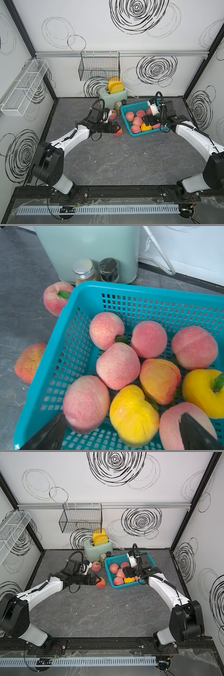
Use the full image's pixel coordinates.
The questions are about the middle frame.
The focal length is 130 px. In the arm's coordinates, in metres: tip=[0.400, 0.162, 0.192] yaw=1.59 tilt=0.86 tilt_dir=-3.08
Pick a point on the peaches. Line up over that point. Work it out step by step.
Peaches: pixel (117, 364)
Spot straight below the gripper: (126, 398)
Offset right in the image ~ -0.015 m
Offset up in the image ~ 0.046 m
Image right, in the arm's axes = (cos(yaw), sin(yaw)) = (cos(1.59), sin(1.59)) = (-0.019, 1.000)
Image up, in the arm's axes = (-sin(yaw), cos(yaw)) = (-1.000, -0.019)
Move = offset right * image right + offset up * image up = -0.015 * (-0.019, 1.000) + 0.046 * (-1.000, -0.019) = (-0.046, -0.016) m
Goal = tip + move = (0.400, 0.162) + (-0.046, -0.016) = (0.354, 0.146) m
Length of the move = sqrt((-0.046)**2 + (-0.016)**2) = 0.049 m
Already lined up (within 0.02 m)? 0.049 >= 0.02, so no
